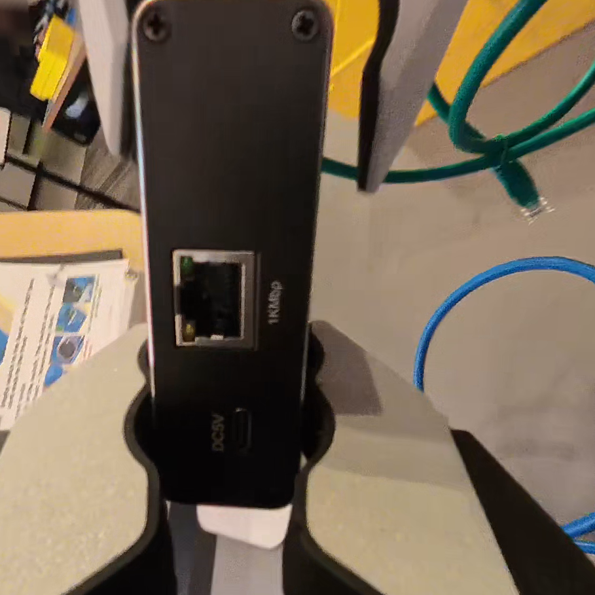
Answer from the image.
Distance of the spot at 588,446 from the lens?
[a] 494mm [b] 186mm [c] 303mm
c
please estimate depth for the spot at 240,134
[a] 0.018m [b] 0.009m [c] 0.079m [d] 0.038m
c
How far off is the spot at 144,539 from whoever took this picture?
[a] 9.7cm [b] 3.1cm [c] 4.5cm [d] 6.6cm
d
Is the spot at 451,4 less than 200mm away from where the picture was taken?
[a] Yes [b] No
a
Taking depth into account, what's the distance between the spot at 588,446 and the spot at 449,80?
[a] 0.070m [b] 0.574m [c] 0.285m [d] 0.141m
c
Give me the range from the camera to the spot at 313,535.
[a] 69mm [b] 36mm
a
